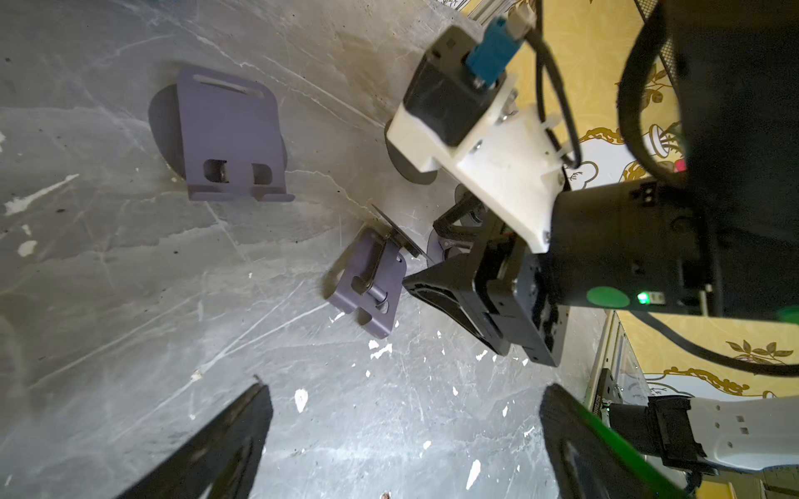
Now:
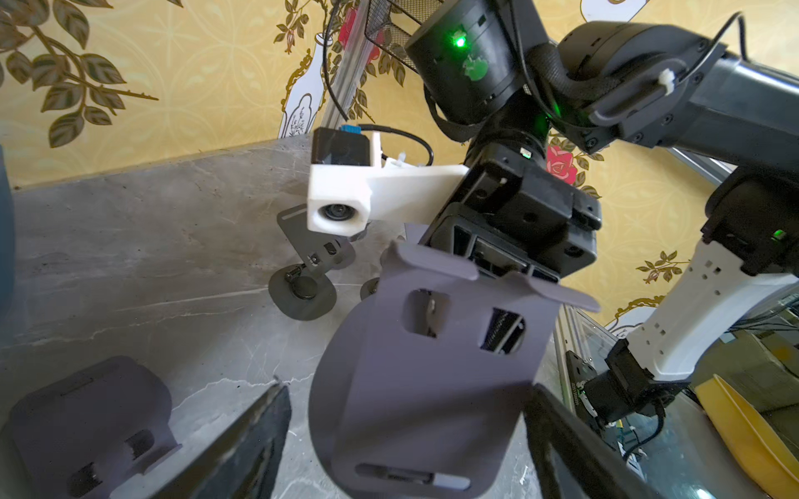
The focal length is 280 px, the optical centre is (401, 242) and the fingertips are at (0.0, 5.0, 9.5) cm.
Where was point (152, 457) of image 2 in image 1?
[268, 190]
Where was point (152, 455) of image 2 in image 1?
[267, 189]
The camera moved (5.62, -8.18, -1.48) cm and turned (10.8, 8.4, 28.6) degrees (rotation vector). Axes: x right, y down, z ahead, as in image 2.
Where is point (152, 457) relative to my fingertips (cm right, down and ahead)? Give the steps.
Match in image 1: (268, 190)
Lens distortion: small, but non-square pixels can throw off triangulation
Depth by eye ~ 19.1 cm
Right of the camera ~ -17.0 cm
Down from the camera ~ 13.8 cm
From the fingertips = (right, down, depth) - fingertips = (-17.0, 13.8, 19.1) - (0.0, 5.0, 9.5) = (-17.0, 8.8, 9.6) cm
Is that point where the fingertips would close? no
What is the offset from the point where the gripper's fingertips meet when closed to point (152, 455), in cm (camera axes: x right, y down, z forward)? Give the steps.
Match in image 1: (267, 189)
Lens distortion: small, but non-square pixels can throw off triangulation
Depth by eye ~ 19.2 cm
Right of the camera ~ -17.2 cm
Down from the camera ~ 13.8 cm
From the fingertips = (right, down, depth) - fingertips = (-17.2, 13.8, 19.2) - (0.0, 5.0, 9.5) = (-17.2, 8.8, 9.7) cm
Is that point where the fingertips would close? no
